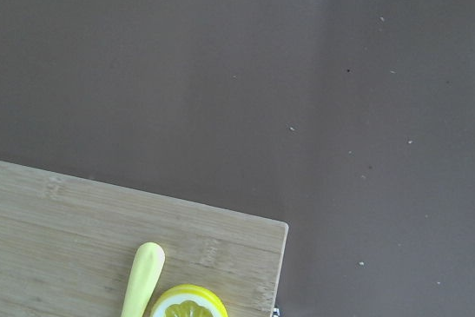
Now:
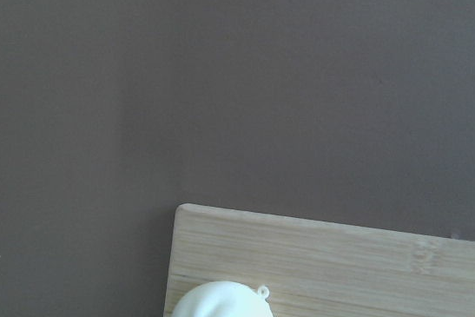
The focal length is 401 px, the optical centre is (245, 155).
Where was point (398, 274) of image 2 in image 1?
[37, 199]
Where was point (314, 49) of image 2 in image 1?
[9, 37]
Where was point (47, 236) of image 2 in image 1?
out of view
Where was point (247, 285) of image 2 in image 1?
out of view
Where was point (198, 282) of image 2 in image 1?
out of view
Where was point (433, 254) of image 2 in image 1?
[59, 186]
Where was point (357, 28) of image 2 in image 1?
[37, 24]
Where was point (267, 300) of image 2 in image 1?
out of view
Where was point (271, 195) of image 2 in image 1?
out of view
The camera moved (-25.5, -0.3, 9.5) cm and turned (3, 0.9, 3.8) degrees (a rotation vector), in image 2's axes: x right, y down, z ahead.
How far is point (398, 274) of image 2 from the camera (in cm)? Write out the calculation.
Same point in image 1: (37, 199)
Lens distortion: small
Corrected for the turn = (37, 199) rotated by (-3, -0.9, -3.8) degrees = (31, 235)
Disparity in x = 31 - 398 = -367 px
Pixels from centre = 31 - 245 = -214 px
Depth = (focal length * move right - pixels from centre * move ahead) / disparity = (401 * (-25.5) - (-214) * 9.5) / (-367) = (-10225.5 - (-2033)) / (-367) = -8192.5 / (-367) = 22.3 cm
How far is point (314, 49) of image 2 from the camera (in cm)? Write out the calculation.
Same point in image 1: (9, 37)
Lens distortion: small
Corrected for the turn = (9, 37) rotated by (-3, -0.9, -3.8) degrees = (-3, 74)
Disparity in x = -3 - 314 = -317 px
Pixels from centre = -3 - 245 = -248 px
Depth = (focal length * move right - pixels from centre * move ahead) / disparity = (401 * (-25.5) - (-248) * 9.5) / (-317) = (-10225.5 - (-2356)) / (-317) = -7869.5 / (-317) = 24.8 cm
